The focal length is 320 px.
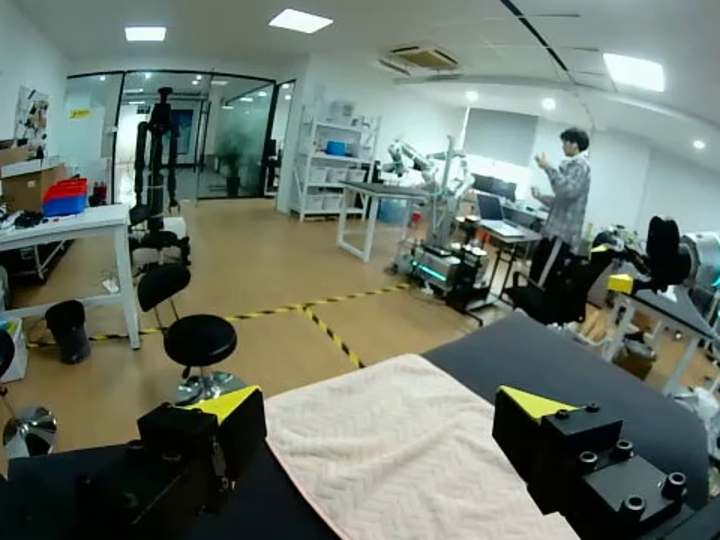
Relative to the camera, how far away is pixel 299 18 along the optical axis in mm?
2275

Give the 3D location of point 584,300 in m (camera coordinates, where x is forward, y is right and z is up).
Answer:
(1.703, 1.464, -0.202)

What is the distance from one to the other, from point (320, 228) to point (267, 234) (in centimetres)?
74.7

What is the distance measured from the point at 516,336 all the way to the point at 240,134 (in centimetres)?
474.5

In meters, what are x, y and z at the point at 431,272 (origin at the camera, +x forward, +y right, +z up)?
(2.662, 0.606, -0.019)

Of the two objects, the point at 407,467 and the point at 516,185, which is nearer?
the point at 407,467

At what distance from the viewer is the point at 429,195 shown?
2916mm

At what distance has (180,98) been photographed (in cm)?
353.8

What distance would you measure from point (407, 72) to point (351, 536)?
4437 millimetres

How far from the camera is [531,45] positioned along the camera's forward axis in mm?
2136

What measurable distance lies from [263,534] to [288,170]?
4.288 meters

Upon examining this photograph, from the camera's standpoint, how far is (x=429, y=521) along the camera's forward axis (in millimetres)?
269

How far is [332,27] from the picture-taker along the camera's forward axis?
8.446ft

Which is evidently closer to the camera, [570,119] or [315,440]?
[315,440]

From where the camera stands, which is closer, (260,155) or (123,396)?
(123,396)

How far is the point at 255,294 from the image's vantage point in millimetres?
2196

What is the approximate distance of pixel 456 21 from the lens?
2.103m
